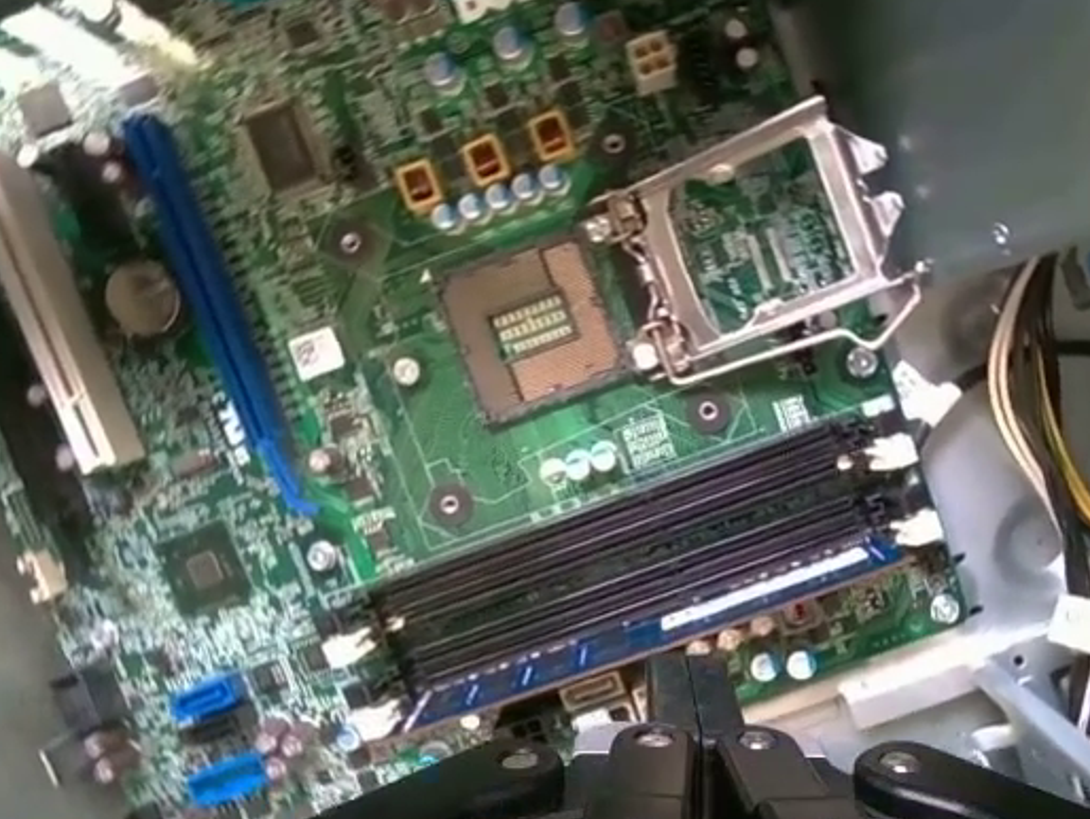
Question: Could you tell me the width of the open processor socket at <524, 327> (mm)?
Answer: 40 mm.

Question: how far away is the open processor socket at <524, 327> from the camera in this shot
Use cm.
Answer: 22.5 cm.

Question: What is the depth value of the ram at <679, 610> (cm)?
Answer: 21.7 cm.

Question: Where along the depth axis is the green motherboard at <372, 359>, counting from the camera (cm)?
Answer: 22.8 cm.

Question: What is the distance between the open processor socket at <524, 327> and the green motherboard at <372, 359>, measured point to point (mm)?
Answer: 43 mm.

